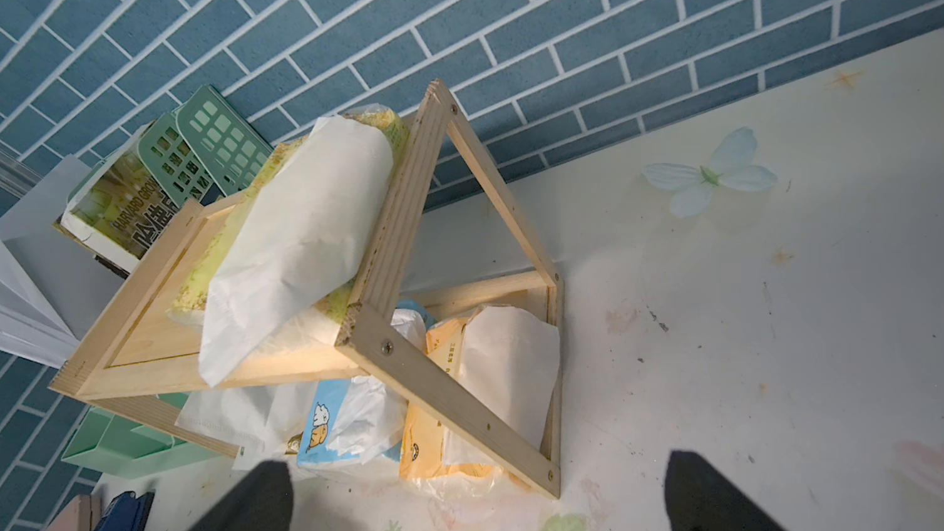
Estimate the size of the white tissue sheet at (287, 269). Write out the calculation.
True size ≈ 12.8 cm
Endpoints: (233, 370), (365, 125)
Size in pixels = √((365 − 233)² + (370 − 125)²) = 278 px
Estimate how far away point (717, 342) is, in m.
0.323
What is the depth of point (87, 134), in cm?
64.2
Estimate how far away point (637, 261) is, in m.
0.399
